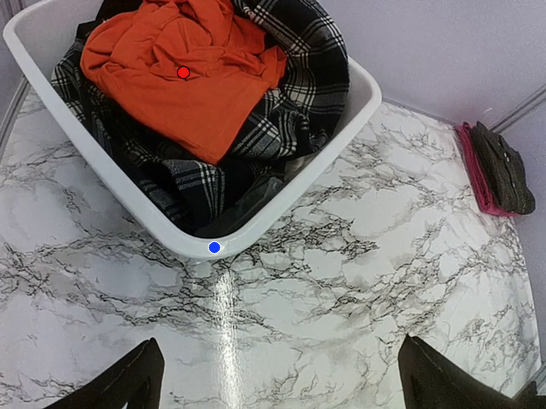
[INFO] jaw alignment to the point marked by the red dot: 8.8 cm to the left, then 10.5 cm up
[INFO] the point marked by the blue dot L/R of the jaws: left
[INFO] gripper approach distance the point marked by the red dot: 20.1 cm
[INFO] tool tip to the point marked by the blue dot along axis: 7.2 cm
